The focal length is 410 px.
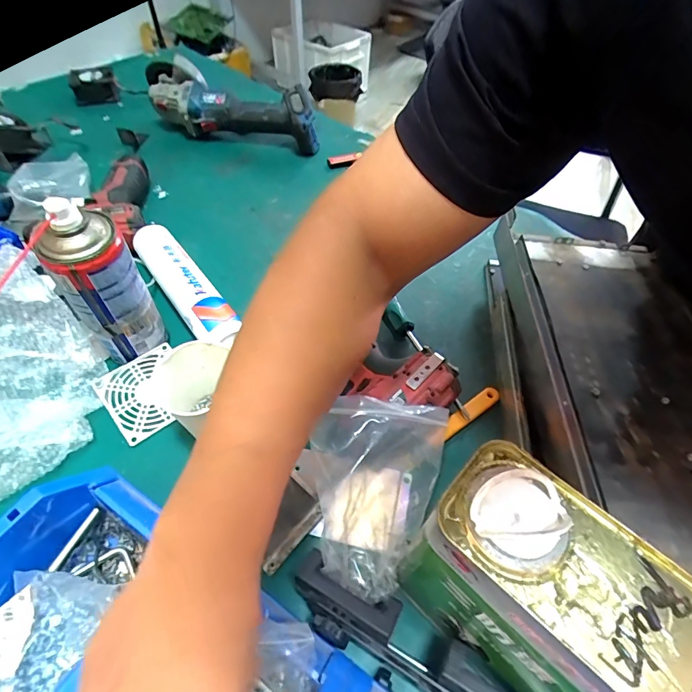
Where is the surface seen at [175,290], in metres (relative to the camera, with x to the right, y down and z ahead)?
(-0.192, -0.063, 0.460)

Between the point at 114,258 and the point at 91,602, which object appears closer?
the point at 91,602

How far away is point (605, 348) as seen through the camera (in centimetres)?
42.1

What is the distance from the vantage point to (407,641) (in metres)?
0.306

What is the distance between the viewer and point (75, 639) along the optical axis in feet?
0.898

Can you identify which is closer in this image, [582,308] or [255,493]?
[255,493]

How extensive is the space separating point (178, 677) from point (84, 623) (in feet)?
0.532

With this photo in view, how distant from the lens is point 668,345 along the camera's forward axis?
435 millimetres

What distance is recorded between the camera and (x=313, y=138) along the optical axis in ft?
2.373

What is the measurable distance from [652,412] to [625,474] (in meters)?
0.077

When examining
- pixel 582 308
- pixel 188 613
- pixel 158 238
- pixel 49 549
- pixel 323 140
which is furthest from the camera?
pixel 323 140

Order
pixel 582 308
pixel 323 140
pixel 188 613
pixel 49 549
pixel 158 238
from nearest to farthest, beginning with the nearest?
1. pixel 188 613
2. pixel 49 549
3. pixel 582 308
4. pixel 158 238
5. pixel 323 140

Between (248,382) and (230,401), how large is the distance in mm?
13

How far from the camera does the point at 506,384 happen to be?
418 mm

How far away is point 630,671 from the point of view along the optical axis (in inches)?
6.26

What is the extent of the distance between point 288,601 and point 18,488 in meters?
0.252

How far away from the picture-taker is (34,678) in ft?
0.843

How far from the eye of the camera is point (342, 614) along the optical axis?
10.93 inches

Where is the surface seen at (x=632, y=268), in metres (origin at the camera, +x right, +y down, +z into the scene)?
(0.356, -0.096, 0.506)

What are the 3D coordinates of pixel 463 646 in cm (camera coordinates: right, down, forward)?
(7.6, 19.4, 26.4)

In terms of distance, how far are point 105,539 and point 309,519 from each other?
0.547ft

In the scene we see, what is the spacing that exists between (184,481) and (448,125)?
0.230 metres

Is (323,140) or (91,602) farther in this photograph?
(323,140)
